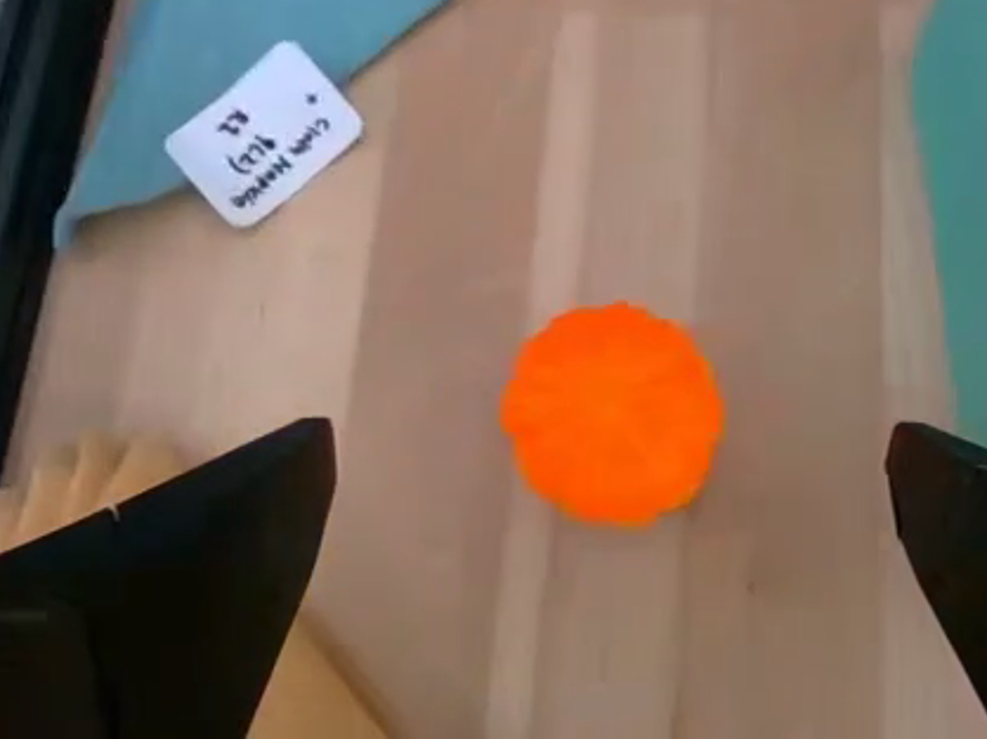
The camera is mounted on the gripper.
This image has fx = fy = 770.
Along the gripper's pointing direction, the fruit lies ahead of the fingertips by 51 millimeters.
